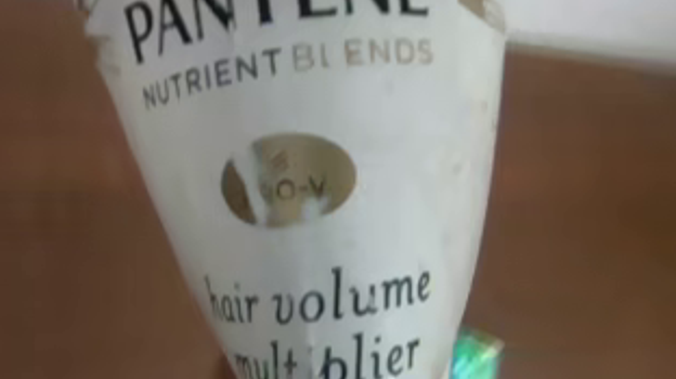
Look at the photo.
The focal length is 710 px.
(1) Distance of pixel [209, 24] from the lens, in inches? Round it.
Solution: About 3 inches.
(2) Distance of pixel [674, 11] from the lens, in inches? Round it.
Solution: About 27 inches.
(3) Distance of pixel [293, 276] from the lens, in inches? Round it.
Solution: About 3 inches.
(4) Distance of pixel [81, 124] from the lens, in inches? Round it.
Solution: About 20 inches.
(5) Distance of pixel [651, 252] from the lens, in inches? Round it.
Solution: About 27 inches.
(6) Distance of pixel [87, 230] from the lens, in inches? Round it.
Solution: About 19 inches.
